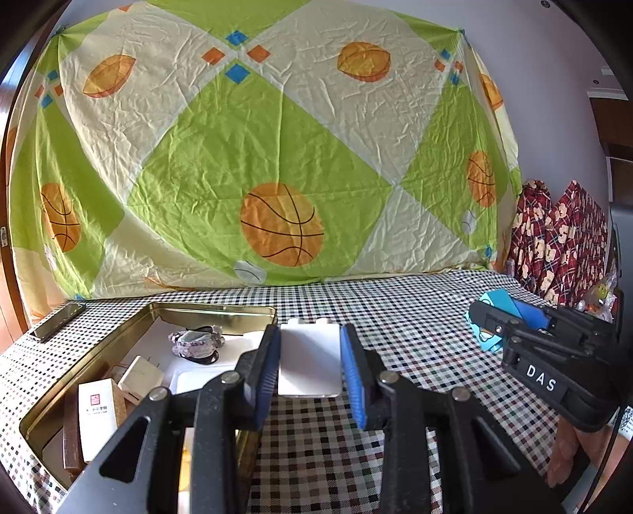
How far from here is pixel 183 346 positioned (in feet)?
0.783

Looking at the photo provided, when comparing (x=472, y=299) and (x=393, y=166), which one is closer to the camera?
(x=472, y=299)

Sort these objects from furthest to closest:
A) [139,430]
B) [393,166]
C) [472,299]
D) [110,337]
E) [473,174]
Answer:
[473,174]
[393,166]
[472,299]
[110,337]
[139,430]

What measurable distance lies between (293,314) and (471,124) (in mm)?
668

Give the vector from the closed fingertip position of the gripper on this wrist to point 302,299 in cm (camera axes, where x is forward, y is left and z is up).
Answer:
(30.7, 1.2, -1.9)

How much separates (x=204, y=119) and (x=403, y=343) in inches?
19.22

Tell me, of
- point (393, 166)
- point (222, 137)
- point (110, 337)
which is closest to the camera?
point (110, 337)

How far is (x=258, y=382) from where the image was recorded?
0.251ft

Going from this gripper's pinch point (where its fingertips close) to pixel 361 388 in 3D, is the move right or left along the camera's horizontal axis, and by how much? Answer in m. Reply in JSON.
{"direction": "right", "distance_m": 0.018}

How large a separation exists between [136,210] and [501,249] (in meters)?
0.992

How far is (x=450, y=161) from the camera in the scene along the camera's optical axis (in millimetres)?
476

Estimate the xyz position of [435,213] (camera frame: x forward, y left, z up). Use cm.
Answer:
(50.4, -29.7, 13.5)

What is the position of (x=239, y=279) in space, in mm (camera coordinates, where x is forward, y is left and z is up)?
(473, 141, -18)

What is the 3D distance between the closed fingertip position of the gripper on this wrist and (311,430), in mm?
112

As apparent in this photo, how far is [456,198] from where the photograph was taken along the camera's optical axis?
0.506 m

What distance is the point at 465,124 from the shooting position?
457 mm

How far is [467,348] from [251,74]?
0.578 m

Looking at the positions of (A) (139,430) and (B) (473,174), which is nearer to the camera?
(A) (139,430)

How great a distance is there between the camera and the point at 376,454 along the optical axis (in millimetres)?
146

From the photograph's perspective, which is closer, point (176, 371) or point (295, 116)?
point (176, 371)

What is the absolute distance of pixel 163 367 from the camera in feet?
0.750

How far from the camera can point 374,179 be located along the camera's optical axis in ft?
1.477

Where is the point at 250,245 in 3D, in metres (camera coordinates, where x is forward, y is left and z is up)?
(0.435, 0.109, 0.046)

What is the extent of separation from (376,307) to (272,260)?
0.686 feet

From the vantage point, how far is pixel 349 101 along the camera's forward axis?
1.286 ft

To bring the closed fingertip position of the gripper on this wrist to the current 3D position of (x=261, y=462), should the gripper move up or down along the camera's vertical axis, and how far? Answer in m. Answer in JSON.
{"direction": "down", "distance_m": 0.114}

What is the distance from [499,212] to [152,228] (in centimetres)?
92.8
